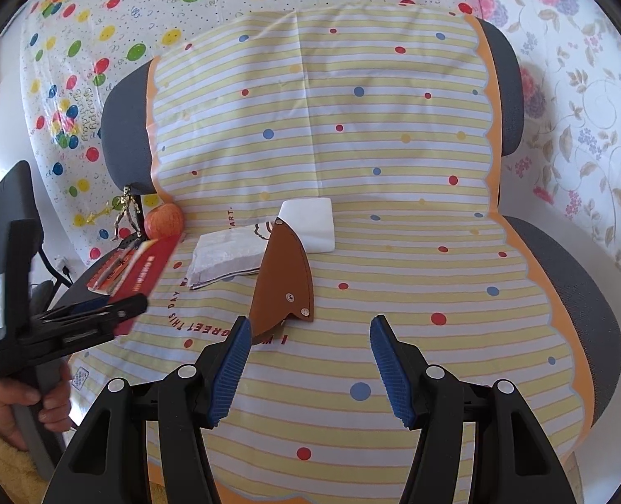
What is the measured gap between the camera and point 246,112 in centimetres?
30.6

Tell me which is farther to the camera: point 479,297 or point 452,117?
point 452,117

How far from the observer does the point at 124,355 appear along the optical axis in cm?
20.4

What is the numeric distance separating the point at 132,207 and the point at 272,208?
30.1 cm

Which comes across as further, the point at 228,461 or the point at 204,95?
the point at 204,95

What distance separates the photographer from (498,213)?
1.059 ft

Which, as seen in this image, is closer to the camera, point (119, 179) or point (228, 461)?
point (228, 461)

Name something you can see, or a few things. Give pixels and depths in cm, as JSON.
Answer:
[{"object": "red wrapper", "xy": [143, 278], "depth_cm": 22.0}, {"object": "napkin", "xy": [228, 258], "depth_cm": 30.2}]

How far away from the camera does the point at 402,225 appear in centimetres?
33.4

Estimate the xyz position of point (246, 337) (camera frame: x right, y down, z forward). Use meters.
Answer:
(-0.029, 0.038, 0.106)

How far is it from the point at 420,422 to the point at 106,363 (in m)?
0.304

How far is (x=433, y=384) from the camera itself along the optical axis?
0.066 m

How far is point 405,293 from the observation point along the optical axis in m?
0.233

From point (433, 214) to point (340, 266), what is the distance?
0.182 metres

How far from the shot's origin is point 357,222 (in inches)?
13.87

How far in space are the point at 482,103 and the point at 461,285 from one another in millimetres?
275

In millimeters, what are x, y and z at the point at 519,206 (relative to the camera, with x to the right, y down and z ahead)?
(578, -129, 524)

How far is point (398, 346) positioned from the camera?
8.9 cm
